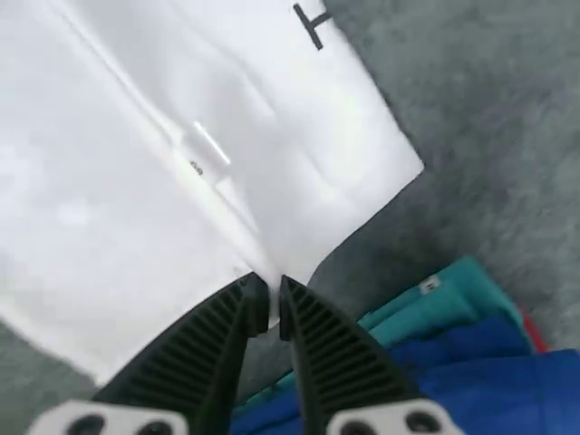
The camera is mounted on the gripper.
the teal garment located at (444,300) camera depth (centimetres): 19.3
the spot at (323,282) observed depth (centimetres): 21.1
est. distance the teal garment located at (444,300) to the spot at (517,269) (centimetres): 7.9
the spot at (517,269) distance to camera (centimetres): 24.2
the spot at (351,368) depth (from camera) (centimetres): 9.1
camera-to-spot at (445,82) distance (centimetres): 20.3
